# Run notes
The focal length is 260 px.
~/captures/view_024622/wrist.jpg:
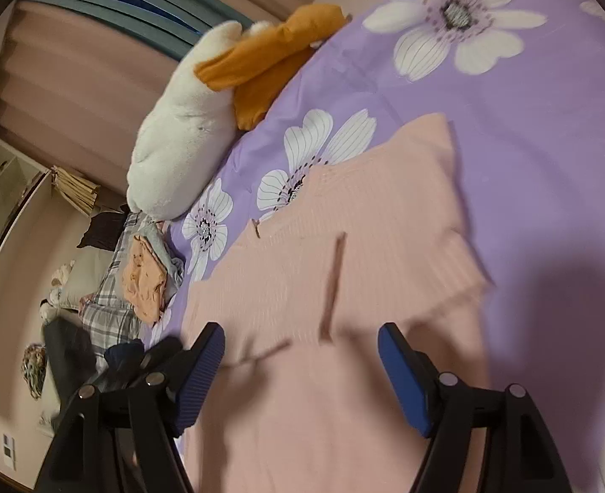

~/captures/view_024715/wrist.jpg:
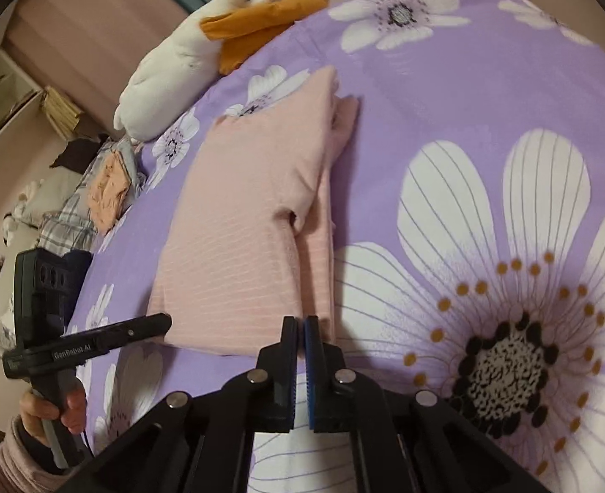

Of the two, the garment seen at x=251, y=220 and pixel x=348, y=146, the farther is pixel x=348, y=146.
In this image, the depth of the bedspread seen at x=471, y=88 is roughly 5.9in.
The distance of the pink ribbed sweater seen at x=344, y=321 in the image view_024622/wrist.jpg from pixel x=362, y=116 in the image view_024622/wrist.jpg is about 9.4in.
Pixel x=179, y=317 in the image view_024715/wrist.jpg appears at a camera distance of 7.0in.
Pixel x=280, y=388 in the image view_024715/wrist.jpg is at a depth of 2.9in.
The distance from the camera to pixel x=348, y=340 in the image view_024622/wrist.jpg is 6.5in.
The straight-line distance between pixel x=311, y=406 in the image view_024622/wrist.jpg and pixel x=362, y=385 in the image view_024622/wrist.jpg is 1.8in.
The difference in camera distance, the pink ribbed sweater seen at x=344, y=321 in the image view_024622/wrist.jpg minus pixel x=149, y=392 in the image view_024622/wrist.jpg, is 4.2in.
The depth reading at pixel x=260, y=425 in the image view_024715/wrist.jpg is 2.5in.
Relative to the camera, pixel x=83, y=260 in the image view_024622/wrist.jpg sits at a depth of 45.6in.
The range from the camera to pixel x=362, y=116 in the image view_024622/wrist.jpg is 11.1in.
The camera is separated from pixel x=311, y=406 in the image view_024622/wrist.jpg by 6.3in.
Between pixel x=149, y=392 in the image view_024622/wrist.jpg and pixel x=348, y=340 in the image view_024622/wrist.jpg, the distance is 5.1in.
